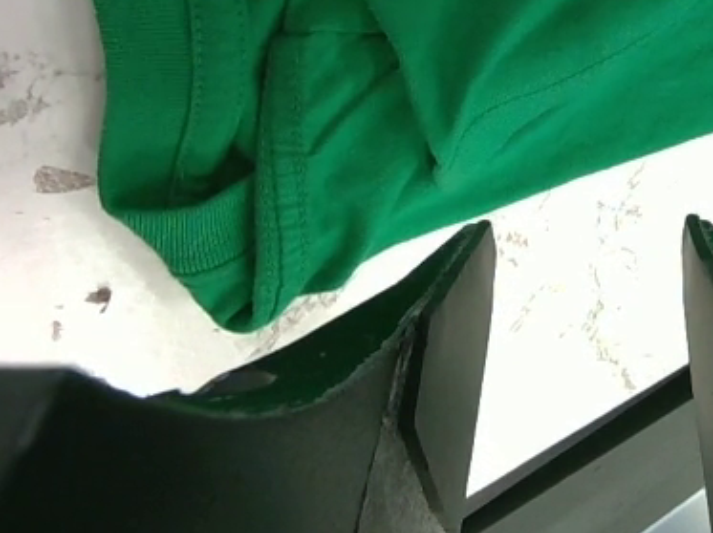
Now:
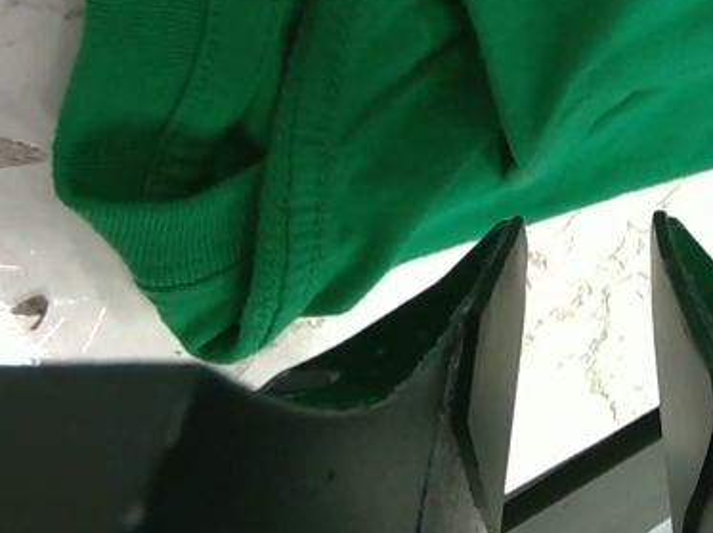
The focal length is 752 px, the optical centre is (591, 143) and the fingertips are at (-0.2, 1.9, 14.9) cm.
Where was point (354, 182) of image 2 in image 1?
[327, 183]
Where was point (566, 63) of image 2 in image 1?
[466, 73]
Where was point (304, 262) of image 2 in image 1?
[295, 247]
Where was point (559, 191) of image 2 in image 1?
[521, 178]
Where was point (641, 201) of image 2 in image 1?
[607, 182]
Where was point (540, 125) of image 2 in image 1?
[450, 127]
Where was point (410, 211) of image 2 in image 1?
[377, 203]
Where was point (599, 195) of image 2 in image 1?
[558, 179]
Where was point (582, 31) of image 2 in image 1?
[475, 46]
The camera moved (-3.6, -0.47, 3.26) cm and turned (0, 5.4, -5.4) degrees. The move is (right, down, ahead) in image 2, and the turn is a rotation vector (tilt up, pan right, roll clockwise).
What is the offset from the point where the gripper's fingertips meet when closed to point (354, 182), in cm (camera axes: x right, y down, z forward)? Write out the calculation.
Match in image 1: (327, 183)
Lens distortion: small
Without the rotation = (327, 183) rotated by (0, -5.4, 5.4) degrees = (242, 155)
Disparity in x = 242 - 354 = -112 px
Pixels from centre = 242 - 591 = -349 px
Depth = (focal length * move right - pixels from centre * move ahead) / disparity = (752 * (-3.6) - (-349) * 3.26) / (-112) = (-2707.2 - (-1137.74)) / (-112) = -1569.46 / (-112) = 14.0 cm
Right of the camera = (x - centre x) * depth / focal length = (354 - 591) * 14.0 / 752 = -4.4 cm
Down from the camera = (y - centre y) * depth / focal length = (182 - 143) * 14.0 / 752 = 0.7 cm
From the fingertips = (right, down, depth) - fingertips = (-4.4, 0.7, 14.0) - (-0.2, 1.9, 14.9) = (-4.2, -1.2, -0.9) cm
Would the fingertips close on that exact spot? maybe
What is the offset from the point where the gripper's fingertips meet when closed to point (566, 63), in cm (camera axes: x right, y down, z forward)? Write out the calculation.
Match in image 1: (466, 73)
Lens distortion: small
Without the rotation = (466, 73) rotated by (0, -5.4, 5.4) degrees = (399, 57)
Disparity in x = 399 - 566 = -167 px
Pixels from centre = 399 - 591 = -192 px
Depth = (focal length * move right - pixels from centre * move ahead) / disparity = (752 * (-3.6) - (-192) * 3.26) / (-167) = (-2707.2 - (-625.92)) / (-167) = -2081.28 / (-167) = 12.5 cm
Right of the camera = (x - centre x) * depth / focal length = (566 - 591) * 12.5 / 752 = -0.4 cm
Down from the camera = (y - centre y) * depth / focal length = (63 - 143) * 12.5 / 752 = -1.3 cm
From the fingertips = (right, down, depth) - fingertips = (-0.4, -1.3, 12.5) - (-0.2, 1.9, 14.9) = (-0.2, -3.2, -2.4) cm
Would the fingertips close on that exact spot? no
